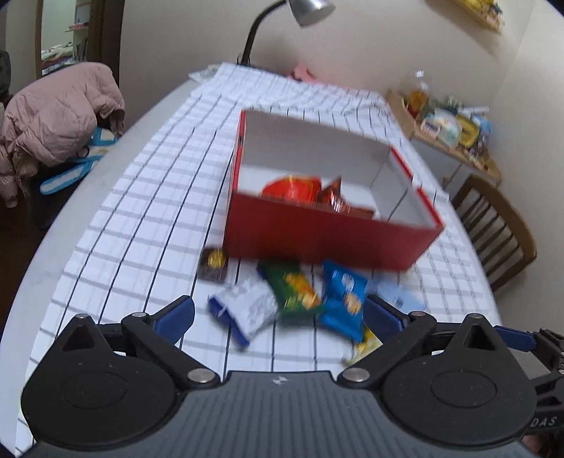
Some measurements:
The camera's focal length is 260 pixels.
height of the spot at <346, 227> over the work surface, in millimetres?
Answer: ~83 millimeters
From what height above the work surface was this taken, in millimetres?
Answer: ~266 millimeters
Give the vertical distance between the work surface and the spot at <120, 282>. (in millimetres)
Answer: ~0 millimeters
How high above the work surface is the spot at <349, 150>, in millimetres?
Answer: ~69 millimeters
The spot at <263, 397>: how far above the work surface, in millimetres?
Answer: ~204 millimeters
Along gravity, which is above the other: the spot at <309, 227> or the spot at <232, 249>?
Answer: the spot at <309, 227>
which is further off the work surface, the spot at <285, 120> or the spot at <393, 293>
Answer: the spot at <285, 120>
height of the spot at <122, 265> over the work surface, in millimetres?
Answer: ~0 millimeters
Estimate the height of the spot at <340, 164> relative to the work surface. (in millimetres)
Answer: ~39 millimeters
